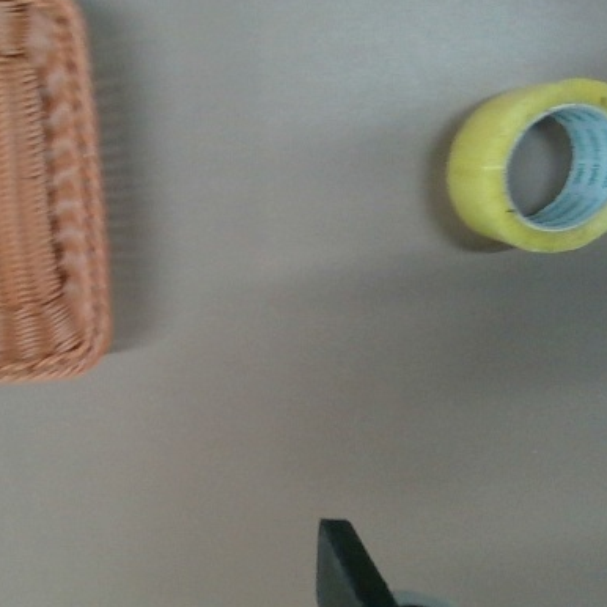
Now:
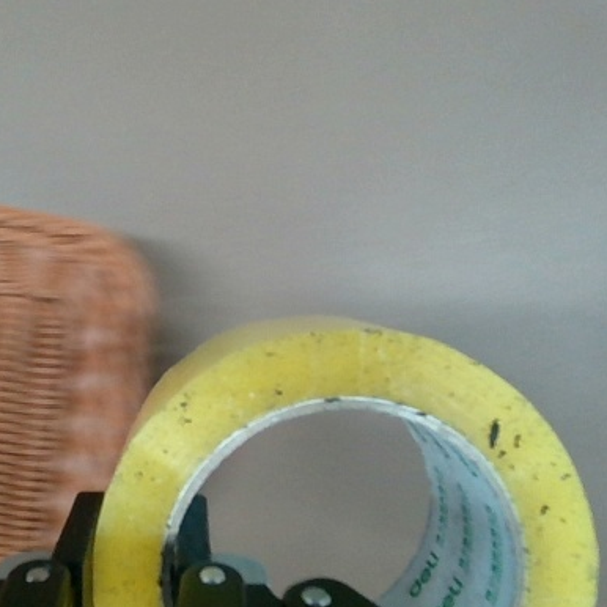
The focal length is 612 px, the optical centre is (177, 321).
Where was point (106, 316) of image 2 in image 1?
[60, 56]
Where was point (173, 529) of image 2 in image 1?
moved
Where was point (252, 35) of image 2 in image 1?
out of view
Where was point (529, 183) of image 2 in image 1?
out of view
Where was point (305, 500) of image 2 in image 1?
[237, 177]
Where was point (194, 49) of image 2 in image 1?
out of view
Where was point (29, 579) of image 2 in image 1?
on the gripper
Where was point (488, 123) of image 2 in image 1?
out of view
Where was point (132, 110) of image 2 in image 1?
out of view
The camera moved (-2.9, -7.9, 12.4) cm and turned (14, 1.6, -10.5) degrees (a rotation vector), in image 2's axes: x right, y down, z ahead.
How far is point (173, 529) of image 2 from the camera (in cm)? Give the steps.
In image 1: it moved, so can't triangulate
Depth ≈ 13.2 cm
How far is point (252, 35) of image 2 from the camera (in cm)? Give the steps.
In image 1: out of view, so can't triangulate
Depth ≈ 29.8 cm
